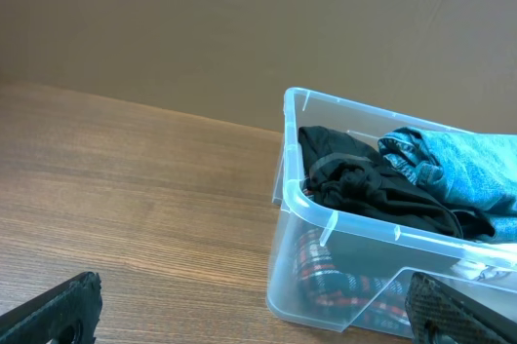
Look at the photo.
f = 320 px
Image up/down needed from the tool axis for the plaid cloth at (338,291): down
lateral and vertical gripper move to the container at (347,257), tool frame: 6 centimeters right / 8 centimeters down
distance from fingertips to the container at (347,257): 14 centimeters
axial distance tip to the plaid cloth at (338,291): 11 centimeters
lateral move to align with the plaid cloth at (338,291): 6 centimeters right
